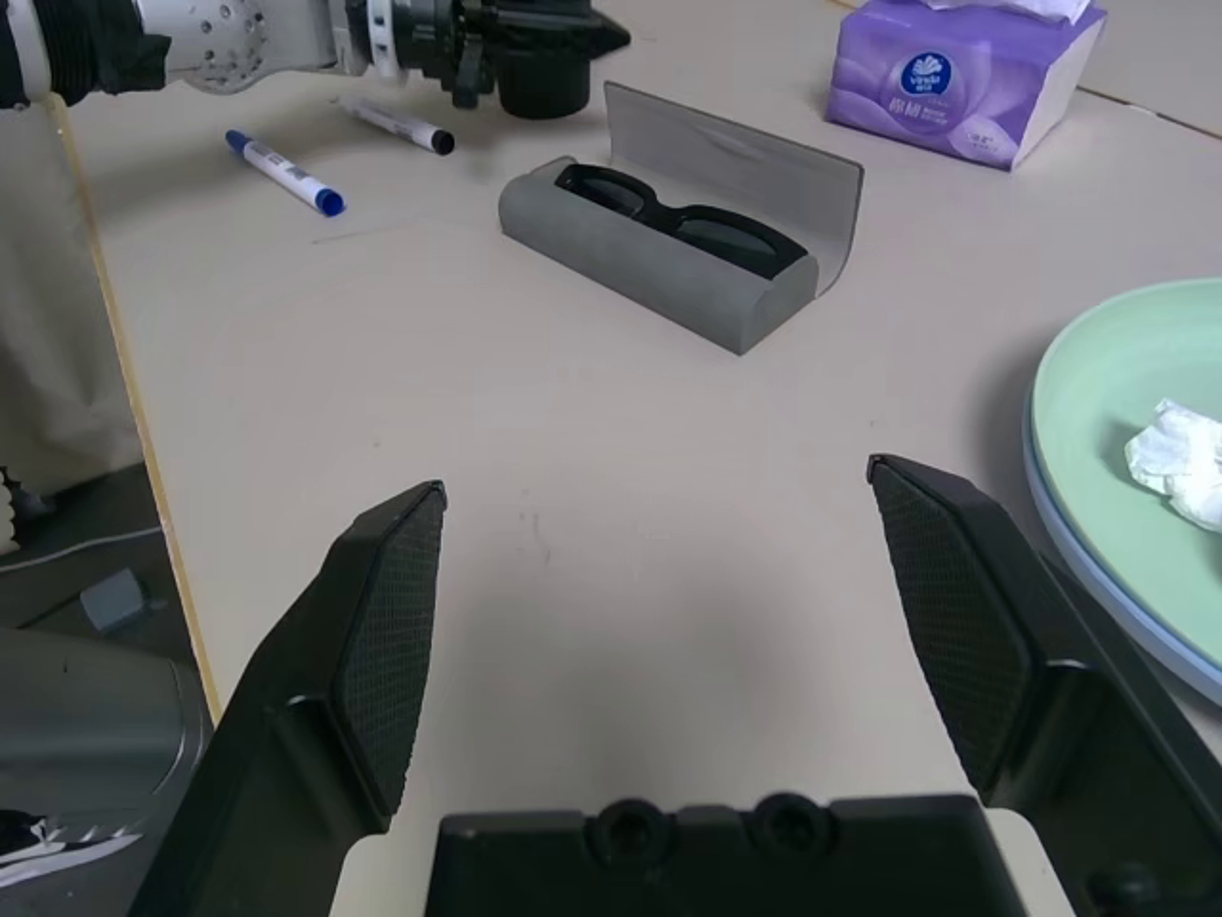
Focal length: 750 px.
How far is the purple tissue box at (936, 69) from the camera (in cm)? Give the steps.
Physical span ≈ 13.5 cm
Edges: (839, 53), (1072, 92)
Apparent span = √((1072 - 839)² + (92 - 53)²) = 236 px
Depth = focal length × physical span / apparent span = 750 × 13.5 / 236 = 42.9 cm
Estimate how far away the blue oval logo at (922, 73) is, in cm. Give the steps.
Physical span ≈ 2.5 cm
Edges: (902, 73), (949, 73)
Apparent span = 949 - 902 = 47 px
Depth = focal length × physical span / apparent span = 750 × 2.5 / 47 = 39.9 cm
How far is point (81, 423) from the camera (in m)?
1.255
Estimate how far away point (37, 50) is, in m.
0.323
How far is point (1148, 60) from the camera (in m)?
0.524
